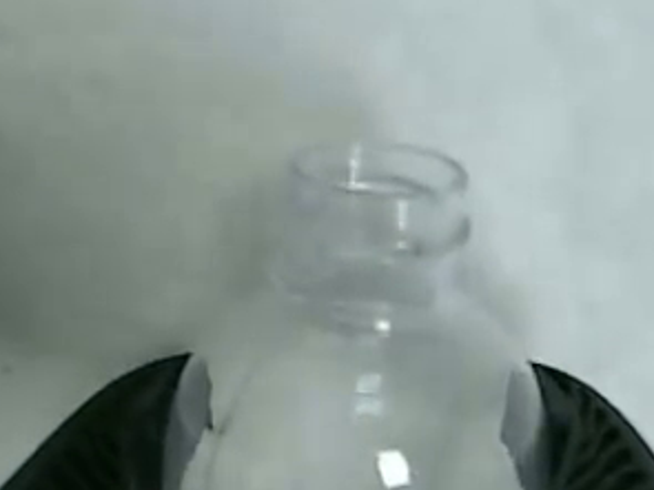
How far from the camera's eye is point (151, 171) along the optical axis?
0.12 meters

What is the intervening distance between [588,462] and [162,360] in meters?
0.06

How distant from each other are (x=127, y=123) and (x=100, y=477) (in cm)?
4.1

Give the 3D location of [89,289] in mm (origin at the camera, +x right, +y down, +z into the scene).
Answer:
(-30, 6, 130)

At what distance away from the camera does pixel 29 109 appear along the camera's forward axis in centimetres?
12.0

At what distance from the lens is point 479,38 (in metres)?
0.11

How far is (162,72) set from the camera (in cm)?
11.7

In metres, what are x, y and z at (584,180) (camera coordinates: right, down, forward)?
(0.031, -0.008, 0.120)

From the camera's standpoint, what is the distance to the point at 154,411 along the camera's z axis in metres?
0.12

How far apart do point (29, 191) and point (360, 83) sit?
0.140ft

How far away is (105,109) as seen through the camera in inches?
4.71

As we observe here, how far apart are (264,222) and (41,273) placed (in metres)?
0.03

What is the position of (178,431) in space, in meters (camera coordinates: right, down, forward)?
(-0.019, 0.024, 0.128)

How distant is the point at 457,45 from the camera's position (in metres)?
0.11

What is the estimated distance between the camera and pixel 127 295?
130mm

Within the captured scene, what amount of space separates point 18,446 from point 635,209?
0.09 meters

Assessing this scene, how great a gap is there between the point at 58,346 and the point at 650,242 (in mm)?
77

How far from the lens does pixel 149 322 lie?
13.1 centimetres
